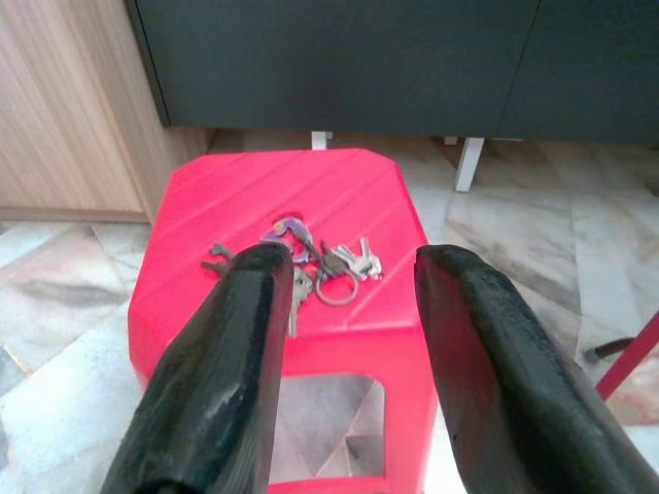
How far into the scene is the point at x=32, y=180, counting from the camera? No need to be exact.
91 cm

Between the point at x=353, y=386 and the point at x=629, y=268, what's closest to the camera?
The point at x=353, y=386

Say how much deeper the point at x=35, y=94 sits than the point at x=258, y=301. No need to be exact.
70 cm

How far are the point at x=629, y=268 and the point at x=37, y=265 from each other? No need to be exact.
138 cm

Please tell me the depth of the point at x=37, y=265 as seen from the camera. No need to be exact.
96 cm

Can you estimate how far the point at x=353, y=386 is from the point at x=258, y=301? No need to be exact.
73 cm

